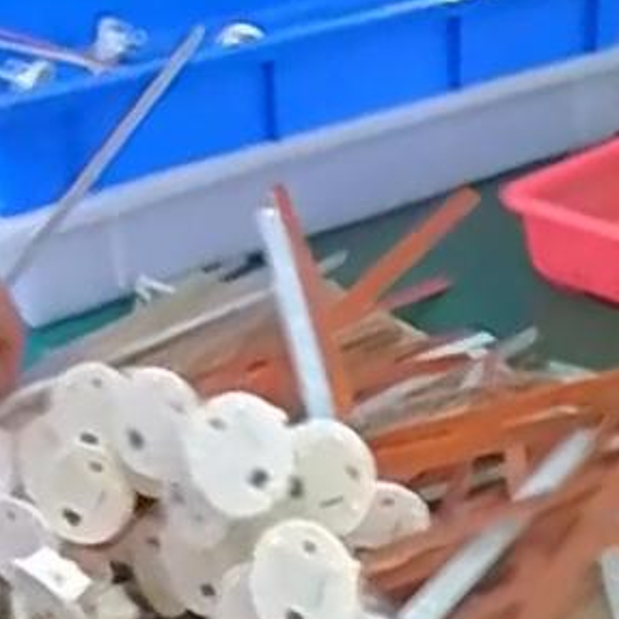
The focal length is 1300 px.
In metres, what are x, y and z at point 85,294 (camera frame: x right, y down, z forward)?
(-0.140, -0.010, 0.827)

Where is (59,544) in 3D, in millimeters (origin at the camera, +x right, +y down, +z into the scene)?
(-95, 89, 503)

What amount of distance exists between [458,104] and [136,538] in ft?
1.755

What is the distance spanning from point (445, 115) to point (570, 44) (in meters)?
0.135

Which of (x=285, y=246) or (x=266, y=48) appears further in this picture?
(x=266, y=48)

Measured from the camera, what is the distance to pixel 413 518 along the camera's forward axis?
17.90 inches

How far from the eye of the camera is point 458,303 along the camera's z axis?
845 mm

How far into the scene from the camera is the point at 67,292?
2.690 feet

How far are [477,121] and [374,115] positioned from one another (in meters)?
0.105

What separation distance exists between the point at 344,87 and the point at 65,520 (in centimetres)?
47.1

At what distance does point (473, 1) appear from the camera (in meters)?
0.926

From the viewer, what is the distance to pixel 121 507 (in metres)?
0.499

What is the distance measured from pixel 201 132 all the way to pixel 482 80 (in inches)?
9.60

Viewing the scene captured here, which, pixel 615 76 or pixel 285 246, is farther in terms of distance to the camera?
pixel 615 76

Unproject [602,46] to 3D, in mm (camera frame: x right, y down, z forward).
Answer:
(235, -211, 1026)

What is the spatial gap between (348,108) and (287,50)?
0.264ft

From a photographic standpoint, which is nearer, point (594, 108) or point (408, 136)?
point (408, 136)

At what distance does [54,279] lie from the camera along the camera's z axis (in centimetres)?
81.2

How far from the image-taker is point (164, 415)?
47.5 centimetres

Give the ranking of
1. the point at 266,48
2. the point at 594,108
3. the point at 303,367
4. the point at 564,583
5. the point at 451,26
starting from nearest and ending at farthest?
the point at 564,583, the point at 303,367, the point at 266,48, the point at 451,26, the point at 594,108

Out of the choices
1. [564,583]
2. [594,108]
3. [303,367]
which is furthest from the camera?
[594,108]

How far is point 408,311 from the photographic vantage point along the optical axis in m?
0.833

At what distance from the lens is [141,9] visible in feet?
3.975
